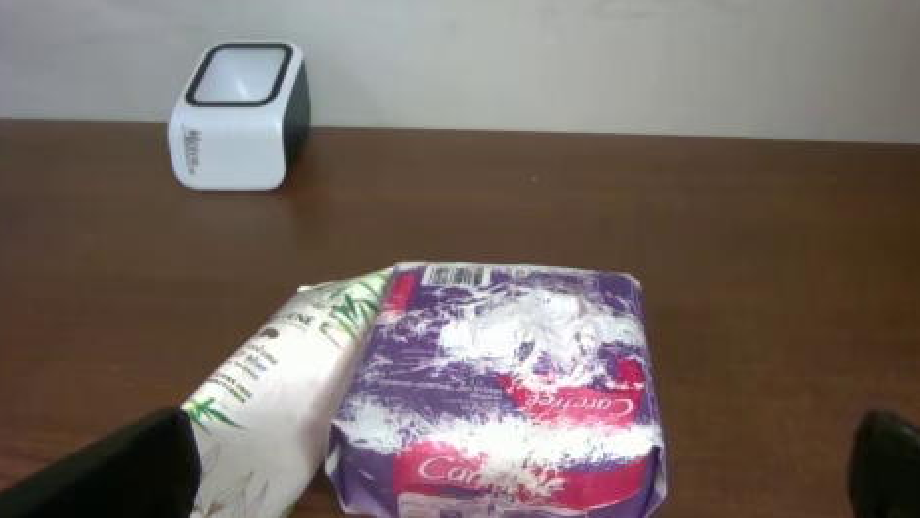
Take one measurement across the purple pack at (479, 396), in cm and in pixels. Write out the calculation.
True size ≈ 12.1 cm
Opposite edges: (347, 390), (656, 406)
Size in the image = √((656 − 347)² + (406 − 390)²) = 309 px
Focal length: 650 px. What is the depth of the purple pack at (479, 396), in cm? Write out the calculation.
Depth = focal length × true size / size in the image = 650 × 12.1 / 309 = 25.5 cm
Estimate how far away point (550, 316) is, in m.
0.286
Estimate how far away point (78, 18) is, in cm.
60.1
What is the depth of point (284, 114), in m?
0.508
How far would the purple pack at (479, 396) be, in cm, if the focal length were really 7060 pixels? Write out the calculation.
Depth = focal length × true size / size in the image = 7060 × 12.1 / 309 = 276.5 cm
